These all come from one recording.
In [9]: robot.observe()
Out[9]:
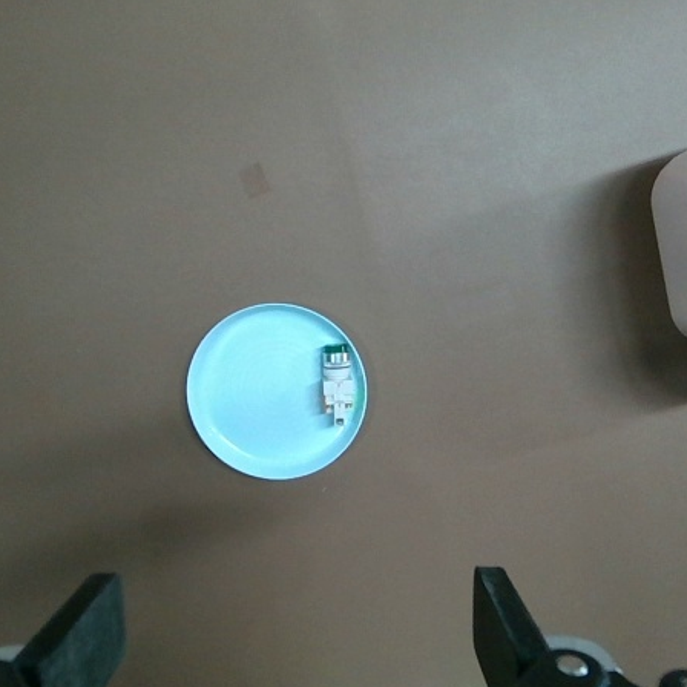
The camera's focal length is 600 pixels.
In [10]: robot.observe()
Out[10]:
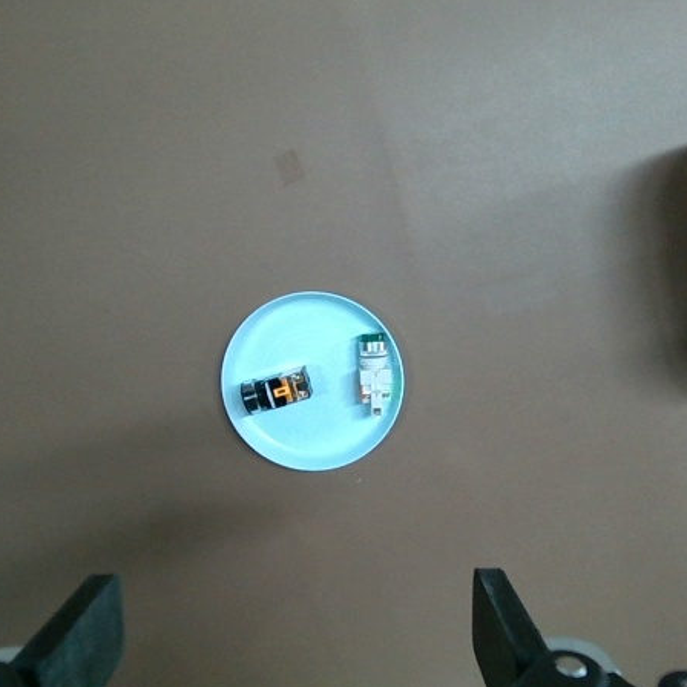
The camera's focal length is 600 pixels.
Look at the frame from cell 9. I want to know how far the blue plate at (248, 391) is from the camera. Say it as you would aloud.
sixty-two centimetres
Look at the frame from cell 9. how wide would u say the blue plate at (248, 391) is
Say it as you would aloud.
nineteen centimetres
